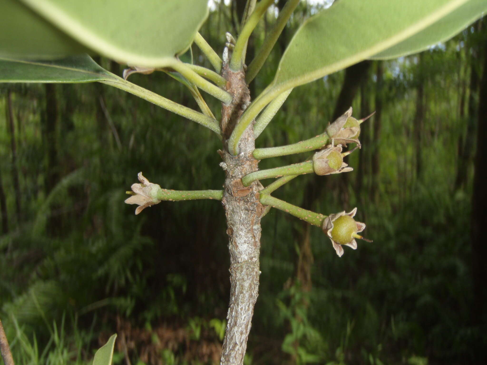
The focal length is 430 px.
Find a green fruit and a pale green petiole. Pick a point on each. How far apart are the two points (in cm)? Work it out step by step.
Green fruit: pixel (343, 229), depth ≈ 11.6 cm
Pale green petiole: pixel (165, 103), depth ≈ 11.5 cm
Offset across the image ≈ 5.9 cm
Depth offset = 11.6 − 11.5 = 0.1 cm
Distance = √(offset across the image² + depth offset²) = √(5.9² + 0.1²) = 5.9 cm
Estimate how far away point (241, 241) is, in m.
0.122
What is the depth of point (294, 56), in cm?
9.5
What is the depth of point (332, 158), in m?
0.116
